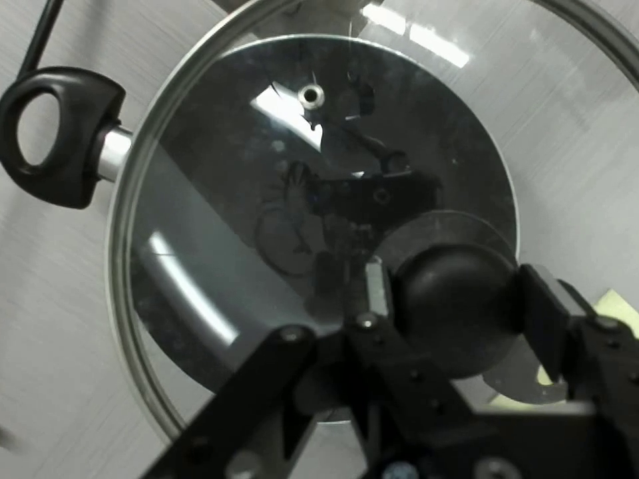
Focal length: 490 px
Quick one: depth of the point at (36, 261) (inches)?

17.2 inches

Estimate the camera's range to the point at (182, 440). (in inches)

3.5 inches

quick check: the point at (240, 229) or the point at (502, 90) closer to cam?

the point at (240, 229)

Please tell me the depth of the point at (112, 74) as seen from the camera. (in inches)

15.1 inches

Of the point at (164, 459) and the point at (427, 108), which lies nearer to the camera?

the point at (164, 459)

